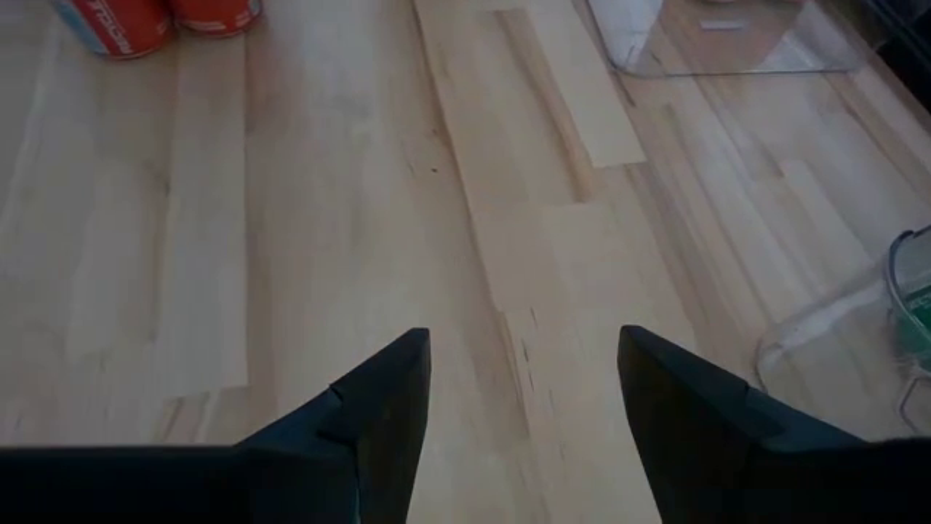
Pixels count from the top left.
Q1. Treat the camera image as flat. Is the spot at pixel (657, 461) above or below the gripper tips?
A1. below

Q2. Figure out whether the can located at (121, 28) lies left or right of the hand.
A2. left

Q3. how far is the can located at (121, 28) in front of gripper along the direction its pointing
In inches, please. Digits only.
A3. 10.4

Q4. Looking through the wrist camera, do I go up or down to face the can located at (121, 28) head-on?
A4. up

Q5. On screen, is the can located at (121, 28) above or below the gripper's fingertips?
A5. above

